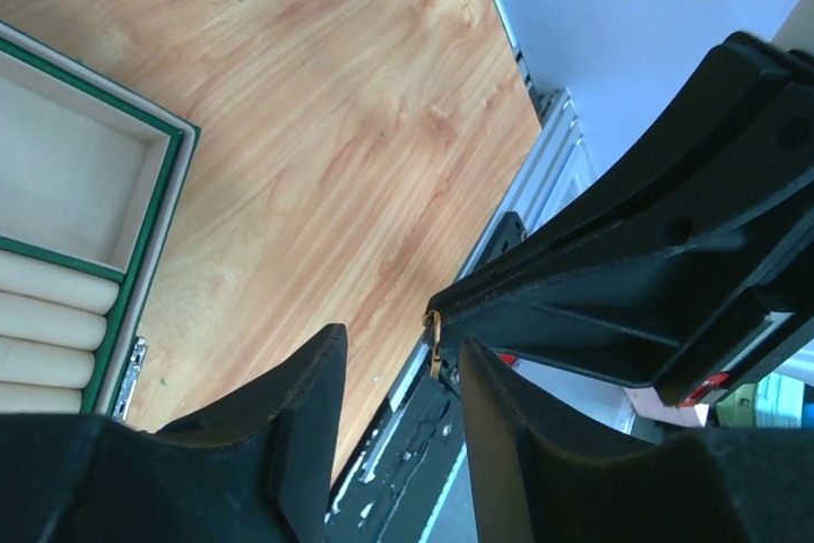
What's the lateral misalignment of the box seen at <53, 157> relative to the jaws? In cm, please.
left 13.8
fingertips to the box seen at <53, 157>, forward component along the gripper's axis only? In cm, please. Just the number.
7.3
